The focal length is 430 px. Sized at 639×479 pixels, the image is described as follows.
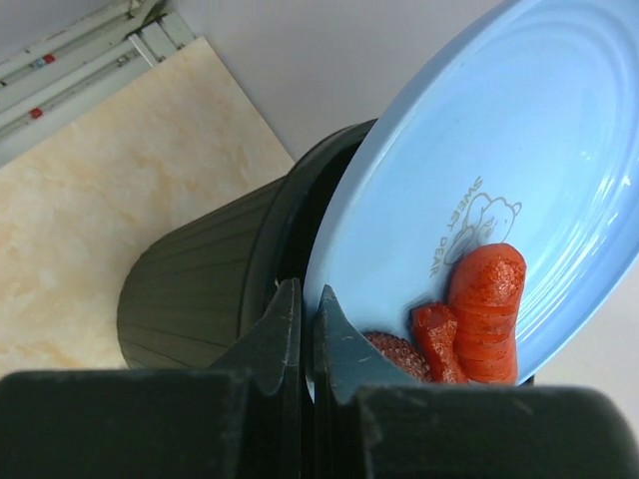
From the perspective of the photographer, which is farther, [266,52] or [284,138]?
[284,138]

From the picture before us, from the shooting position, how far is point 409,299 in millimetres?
181

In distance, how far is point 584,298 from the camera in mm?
229

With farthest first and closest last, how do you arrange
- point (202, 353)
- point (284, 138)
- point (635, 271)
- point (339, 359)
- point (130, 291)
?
point (284, 138) → point (635, 271) → point (130, 291) → point (202, 353) → point (339, 359)

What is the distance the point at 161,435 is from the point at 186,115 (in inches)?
18.13

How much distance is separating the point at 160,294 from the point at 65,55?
0.911 ft

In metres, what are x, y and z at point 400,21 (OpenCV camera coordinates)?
(0.067, -0.181, 0.357)

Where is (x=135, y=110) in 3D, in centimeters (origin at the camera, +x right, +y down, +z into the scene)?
(-18.0, -12.6, 41.3)

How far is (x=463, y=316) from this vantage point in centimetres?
18.4

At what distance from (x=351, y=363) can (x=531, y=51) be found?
0.119 meters

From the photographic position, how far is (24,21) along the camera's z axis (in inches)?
13.72

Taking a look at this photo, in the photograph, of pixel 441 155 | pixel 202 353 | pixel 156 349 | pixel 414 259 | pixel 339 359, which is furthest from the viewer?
pixel 156 349

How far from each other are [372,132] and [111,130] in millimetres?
361

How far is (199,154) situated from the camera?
17.81 inches

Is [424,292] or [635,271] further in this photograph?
[635,271]

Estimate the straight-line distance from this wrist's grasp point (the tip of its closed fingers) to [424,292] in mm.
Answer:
61

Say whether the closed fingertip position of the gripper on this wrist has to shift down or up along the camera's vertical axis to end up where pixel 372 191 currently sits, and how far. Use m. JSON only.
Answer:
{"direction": "up", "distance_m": 0.034}

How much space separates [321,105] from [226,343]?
1.089 ft

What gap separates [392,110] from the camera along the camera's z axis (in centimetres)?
10.8

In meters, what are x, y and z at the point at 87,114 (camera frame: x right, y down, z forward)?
(-0.211, -0.114, 0.383)

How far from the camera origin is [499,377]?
0.638ft

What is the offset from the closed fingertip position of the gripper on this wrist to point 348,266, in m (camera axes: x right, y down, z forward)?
(0.014, -0.010, -0.002)

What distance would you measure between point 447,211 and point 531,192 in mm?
50

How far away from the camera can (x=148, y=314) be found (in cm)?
30.3

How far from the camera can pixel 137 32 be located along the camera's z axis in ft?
1.462

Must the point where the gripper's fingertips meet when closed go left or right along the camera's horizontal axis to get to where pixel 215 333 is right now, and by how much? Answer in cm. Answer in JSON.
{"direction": "left", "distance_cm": 4.5}

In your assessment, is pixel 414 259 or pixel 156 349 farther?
pixel 156 349
